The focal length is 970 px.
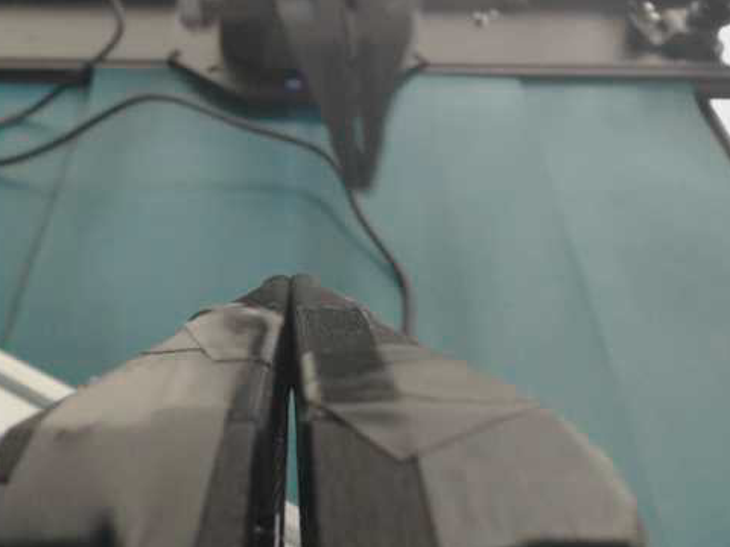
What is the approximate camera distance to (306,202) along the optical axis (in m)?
0.633

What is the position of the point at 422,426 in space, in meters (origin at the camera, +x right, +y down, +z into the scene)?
(0.005, 0.013, 0.085)

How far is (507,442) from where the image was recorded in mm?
81

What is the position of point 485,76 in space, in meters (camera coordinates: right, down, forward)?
(0.096, -0.156, 0.775)

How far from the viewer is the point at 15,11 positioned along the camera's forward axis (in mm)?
828

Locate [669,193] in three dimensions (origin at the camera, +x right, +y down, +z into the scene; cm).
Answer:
(20.4, -5.4, 66.4)

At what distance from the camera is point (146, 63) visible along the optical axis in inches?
30.07

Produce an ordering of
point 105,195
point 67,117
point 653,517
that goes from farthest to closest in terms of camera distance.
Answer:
point 67,117 > point 105,195 > point 653,517

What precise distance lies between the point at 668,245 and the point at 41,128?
0.439 m

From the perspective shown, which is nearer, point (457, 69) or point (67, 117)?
point (67, 117)

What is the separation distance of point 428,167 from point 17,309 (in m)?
0.290

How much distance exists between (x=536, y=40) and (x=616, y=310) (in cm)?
33.5

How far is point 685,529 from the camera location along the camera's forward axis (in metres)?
0.455

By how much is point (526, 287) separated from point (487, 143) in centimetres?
15.7

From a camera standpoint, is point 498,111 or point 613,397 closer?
point 613,397

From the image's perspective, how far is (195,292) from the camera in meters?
0.561

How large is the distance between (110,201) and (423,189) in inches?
8.17

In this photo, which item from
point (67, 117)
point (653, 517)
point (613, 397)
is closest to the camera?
point (653, 517)

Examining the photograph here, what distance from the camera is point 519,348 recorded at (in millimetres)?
541

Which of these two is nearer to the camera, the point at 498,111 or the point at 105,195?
the point at 105,195

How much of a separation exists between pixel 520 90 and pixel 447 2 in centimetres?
15.9

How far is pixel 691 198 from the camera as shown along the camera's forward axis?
2.167 ft

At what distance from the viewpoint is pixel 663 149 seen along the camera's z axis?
0.706 metres
